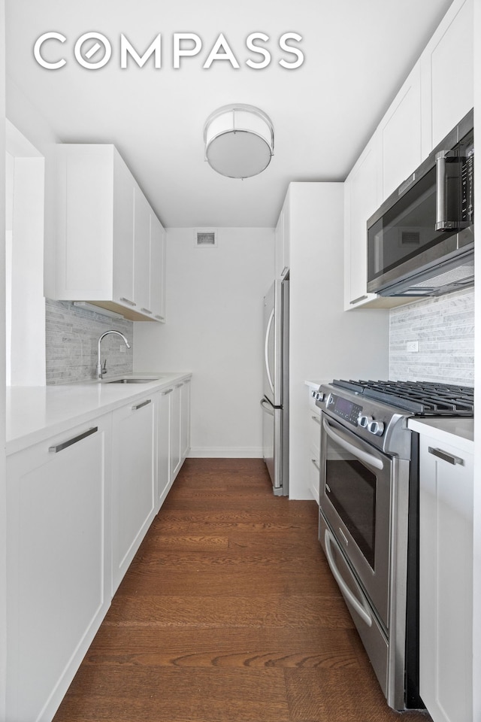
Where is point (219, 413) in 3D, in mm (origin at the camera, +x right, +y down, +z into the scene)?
(-219, 552, 4051)

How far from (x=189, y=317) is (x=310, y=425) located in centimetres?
191

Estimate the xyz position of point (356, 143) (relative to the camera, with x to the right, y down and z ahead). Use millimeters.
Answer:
(740, -1387, 2441)

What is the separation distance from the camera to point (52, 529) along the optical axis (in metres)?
1.01

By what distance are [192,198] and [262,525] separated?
8.66 ft

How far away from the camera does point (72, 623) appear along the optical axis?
3.71ft

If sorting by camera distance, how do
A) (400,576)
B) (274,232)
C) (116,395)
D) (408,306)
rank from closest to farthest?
(400,576), (116,395), (408,306), (274,232)

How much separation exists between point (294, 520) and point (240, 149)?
2264mm

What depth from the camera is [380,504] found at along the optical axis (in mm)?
1214

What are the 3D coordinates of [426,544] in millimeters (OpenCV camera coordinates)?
(520, 511, 1070)

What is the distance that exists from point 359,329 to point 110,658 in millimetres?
2379

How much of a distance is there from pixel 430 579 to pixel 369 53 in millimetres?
2094

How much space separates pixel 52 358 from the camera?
2.26m

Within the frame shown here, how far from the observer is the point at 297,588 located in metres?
1.75

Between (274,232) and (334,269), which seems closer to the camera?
(334,269)

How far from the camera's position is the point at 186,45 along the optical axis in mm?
1678

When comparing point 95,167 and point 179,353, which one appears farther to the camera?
point 179,353

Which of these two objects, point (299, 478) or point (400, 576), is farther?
point (299, 478)

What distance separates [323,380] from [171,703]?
2019 mm

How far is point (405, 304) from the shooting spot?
8.36 feet

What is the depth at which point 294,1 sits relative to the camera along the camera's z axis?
148 centimetres

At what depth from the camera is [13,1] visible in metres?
1.47

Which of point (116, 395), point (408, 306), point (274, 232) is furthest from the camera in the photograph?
point (274, 232)
